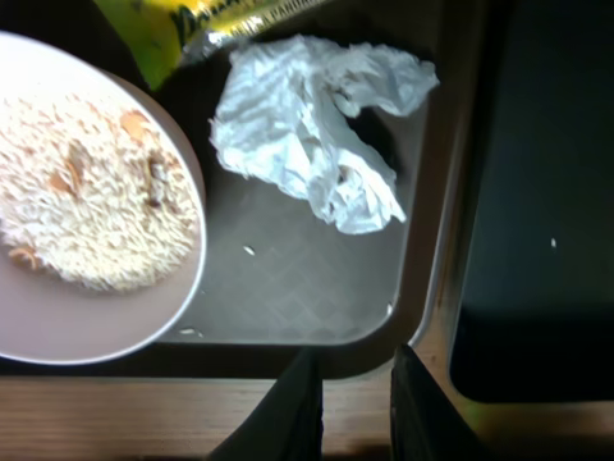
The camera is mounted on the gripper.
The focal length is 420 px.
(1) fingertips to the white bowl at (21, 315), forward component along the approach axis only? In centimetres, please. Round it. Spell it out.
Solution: seven centimetres
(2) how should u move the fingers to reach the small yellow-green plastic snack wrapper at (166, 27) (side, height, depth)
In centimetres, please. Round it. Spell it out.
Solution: left by seven centimetres, up by eight centimetres, forward by ten centimetres
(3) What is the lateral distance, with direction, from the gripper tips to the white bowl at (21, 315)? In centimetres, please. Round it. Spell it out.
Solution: left by fourteen centimetres
